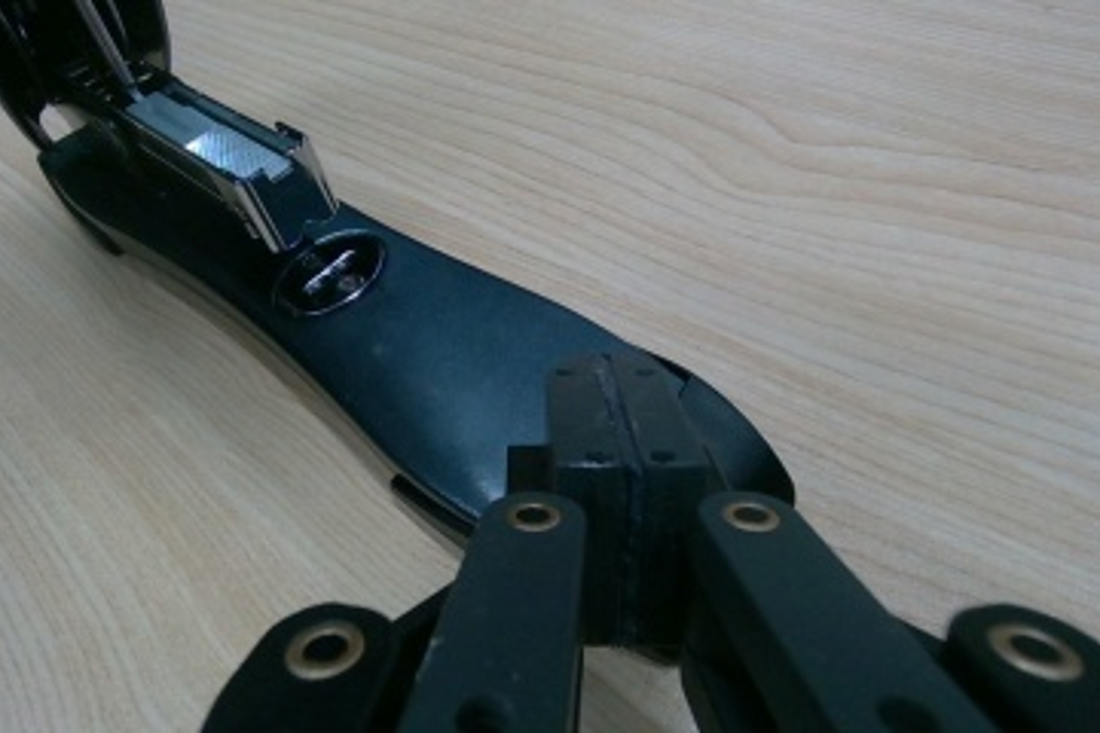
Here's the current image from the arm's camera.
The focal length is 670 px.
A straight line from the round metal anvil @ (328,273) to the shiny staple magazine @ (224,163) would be 0.030 metres long.
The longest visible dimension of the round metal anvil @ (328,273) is 0.027 metres.
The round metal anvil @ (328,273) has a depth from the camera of 0.149 metres.
